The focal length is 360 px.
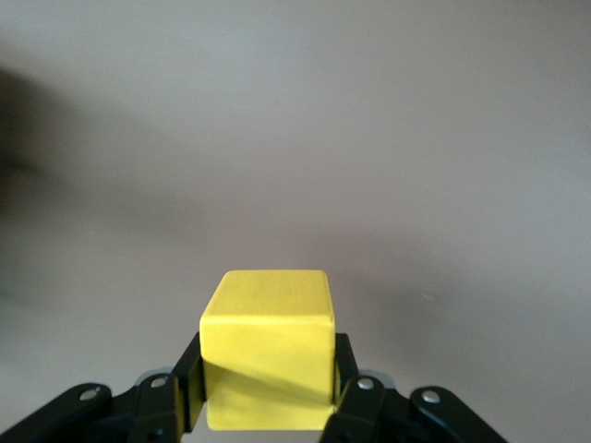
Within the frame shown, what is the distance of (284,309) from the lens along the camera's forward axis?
0.448ft

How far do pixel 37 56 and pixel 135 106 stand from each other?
0.12m

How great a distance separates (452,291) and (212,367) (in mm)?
314

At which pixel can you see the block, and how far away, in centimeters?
(267, 346), 13.0 centimeters

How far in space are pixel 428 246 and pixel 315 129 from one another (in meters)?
0.17

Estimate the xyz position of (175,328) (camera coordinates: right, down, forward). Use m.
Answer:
(-0.146, 0.126, 0.425)

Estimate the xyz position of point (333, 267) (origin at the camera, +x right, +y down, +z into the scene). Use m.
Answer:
(0.039, 0.048, 0.387)

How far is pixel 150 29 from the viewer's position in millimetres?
358

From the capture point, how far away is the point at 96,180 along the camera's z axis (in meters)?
0.40

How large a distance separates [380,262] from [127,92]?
32.2 cm

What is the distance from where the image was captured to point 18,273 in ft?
1.43

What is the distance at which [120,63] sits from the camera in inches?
14.52

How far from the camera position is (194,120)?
372 millimetres

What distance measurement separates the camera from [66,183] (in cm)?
40.3

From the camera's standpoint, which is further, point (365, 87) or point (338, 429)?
point (365, 87)

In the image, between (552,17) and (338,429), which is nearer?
(338,429)

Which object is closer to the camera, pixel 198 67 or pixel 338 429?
pixel 338 429

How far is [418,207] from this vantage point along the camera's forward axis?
0.36m
